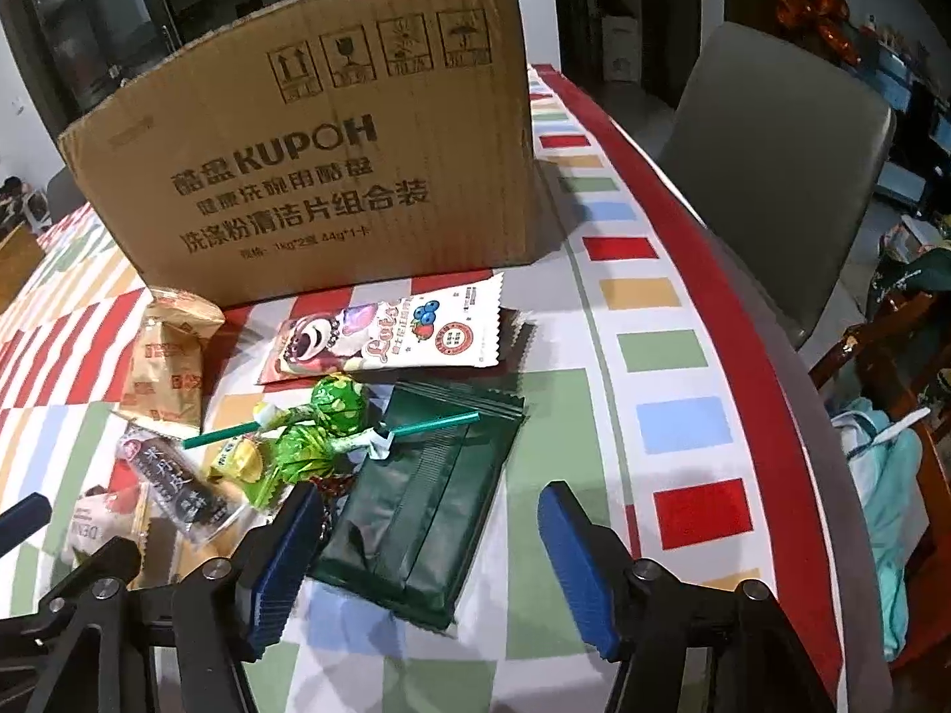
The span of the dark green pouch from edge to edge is 46 mm.
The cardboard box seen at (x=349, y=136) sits 142 mm from the camera.
